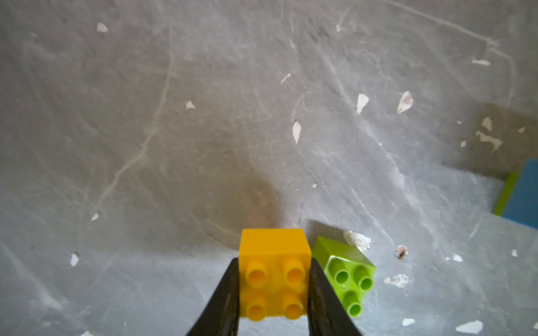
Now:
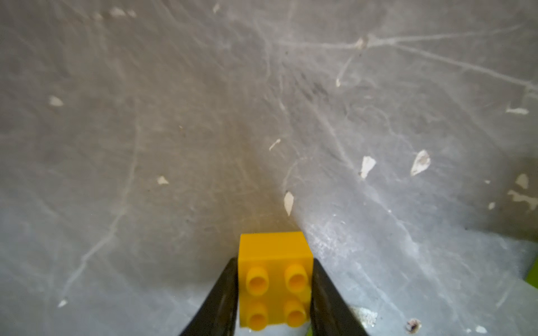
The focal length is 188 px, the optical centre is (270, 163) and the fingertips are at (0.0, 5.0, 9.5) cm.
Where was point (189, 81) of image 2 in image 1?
[216, 17]
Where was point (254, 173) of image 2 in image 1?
[268, 103]
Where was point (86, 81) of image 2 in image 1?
[130, 11]
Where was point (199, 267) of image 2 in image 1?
[219, 189]
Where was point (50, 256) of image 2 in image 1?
[87, 170]
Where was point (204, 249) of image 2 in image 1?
[224, 171]
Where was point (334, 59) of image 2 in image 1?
[335, 7]
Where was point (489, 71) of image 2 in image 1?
[458, 27]
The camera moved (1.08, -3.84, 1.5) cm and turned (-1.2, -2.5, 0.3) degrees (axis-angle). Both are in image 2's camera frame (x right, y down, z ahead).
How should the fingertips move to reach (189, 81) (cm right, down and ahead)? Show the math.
Match in image 1: (216, 17)
Lens distortion: small, but non-square pixels can throw off triangulation
Depth by eye: about 8.0 cm
Right of the camera: about -3.5 cm
Down from the camera: about -3.3 cm
Offset = (right, down, depth) - fingertips = (-3.5, -3.3, 8.0) - (0.0, 5.0, 9.5) = (-3.5, -8.3, -1.5) cm
Between the fingers? no
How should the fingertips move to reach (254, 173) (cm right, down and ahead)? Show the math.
Match in image 1: (268, 103)
Lens distortion: small
Without the rotation = (268, 103) rotated by (1.2, 2.5, -0.3) degrees = (276, 99)
Parallax in y = 99 - 173 = -74 px
Pixels from centre = 99 - 163 = -64 px
Depth = (focal length * move down - pixels from centre * move ahead) / parallax = (188 * (-3.84) - (-64) * 1.5) / (-74) = (-721.92 - (-96)) / (-74) = -625.92 / (-74) = 8.5 cm
Right of the camera = (x - centre x) * depth / focal length = (254 - 270) * 8.5 / 188 = -0.7 cm
Down from the camera = (y - centre y) * depth / focal length = (173 - 163) * 8.5 / 188 = 0.5 cm
Offset = (right, down, depth) - fingertips = (-0.7, 0.5, 8.5) - (0.0, 5.0, 9.5) = (-0.7, -4.5, -1.0) cm
Between the fingers? no
